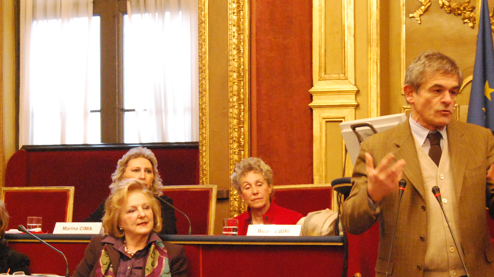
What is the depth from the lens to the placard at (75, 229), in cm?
710.0
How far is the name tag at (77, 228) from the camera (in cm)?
710.0
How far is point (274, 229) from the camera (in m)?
5.793
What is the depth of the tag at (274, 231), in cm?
582.0
